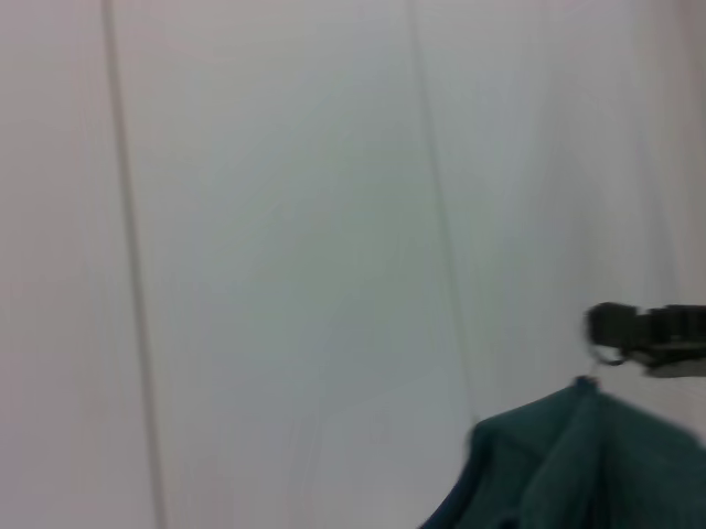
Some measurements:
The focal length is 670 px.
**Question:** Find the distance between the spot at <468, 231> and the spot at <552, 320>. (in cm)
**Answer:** 19.0 centimeters.

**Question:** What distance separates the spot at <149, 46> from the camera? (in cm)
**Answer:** 49.2 centimeters.

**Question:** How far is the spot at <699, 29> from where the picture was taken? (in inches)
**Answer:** 61.5 inches.

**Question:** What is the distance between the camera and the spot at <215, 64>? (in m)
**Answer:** 0.533 meters.

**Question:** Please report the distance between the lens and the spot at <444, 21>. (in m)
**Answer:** 0.784 meters.

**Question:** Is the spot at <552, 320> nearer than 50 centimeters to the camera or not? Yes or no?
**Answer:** No.

